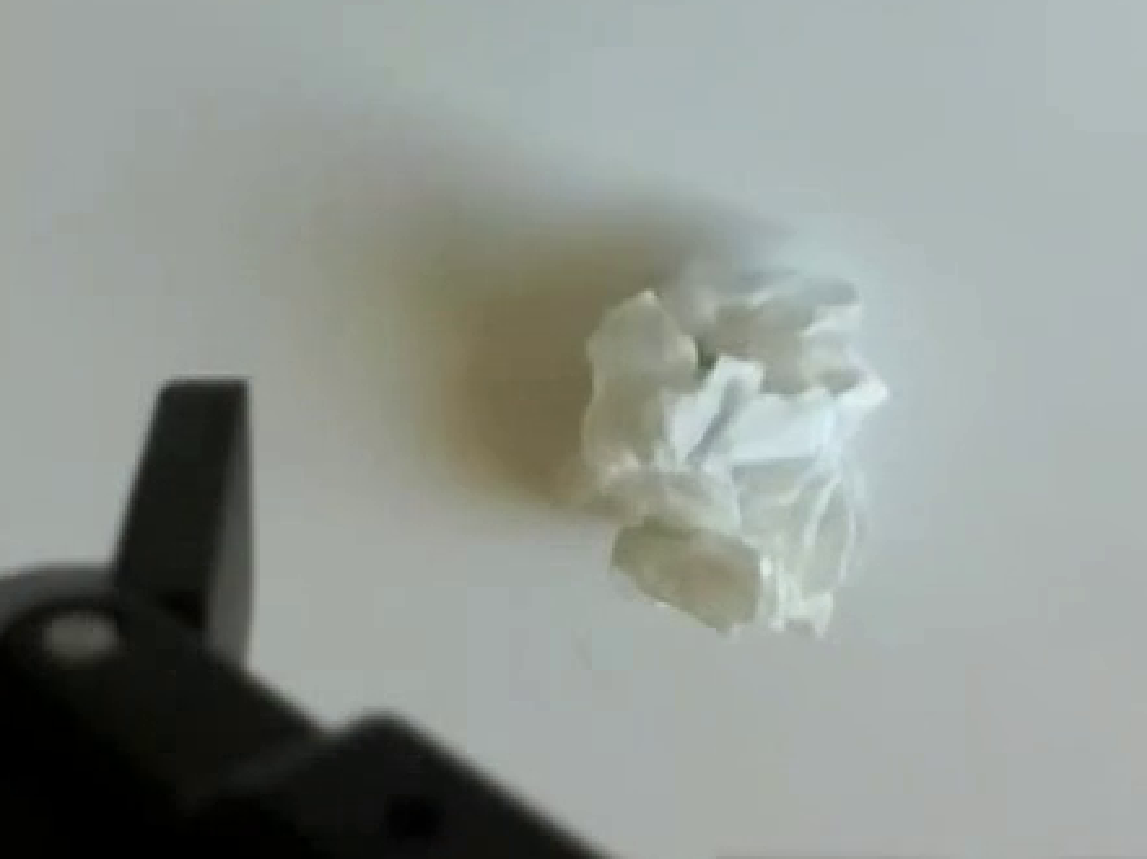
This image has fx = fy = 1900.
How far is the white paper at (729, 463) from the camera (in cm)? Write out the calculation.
Real size ~ 4.5 cm
Edge pixels: (716, 625), (746, 271)
Size in the image = sqrt((746 - 716)**2 + (625 - 271)**2) = 355 px
Depth = focal length * real size / size in the image = 1900 * 4.5 / 355 = 24.1 cm
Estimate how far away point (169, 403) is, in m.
0.148
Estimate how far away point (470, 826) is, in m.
0.090
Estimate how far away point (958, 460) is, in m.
0.251
